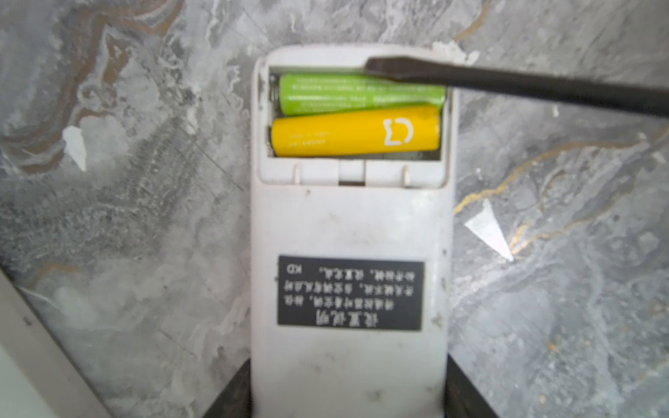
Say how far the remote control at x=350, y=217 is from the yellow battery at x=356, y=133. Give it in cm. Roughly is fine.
2 cm.
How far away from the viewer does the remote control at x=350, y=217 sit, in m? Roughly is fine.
0.07 m.
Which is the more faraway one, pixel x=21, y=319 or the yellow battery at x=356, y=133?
Pixel x=21, y=319.
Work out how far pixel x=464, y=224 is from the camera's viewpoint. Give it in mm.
89 mm.
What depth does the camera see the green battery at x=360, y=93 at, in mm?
73 mm.
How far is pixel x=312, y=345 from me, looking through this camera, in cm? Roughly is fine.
8 cm.
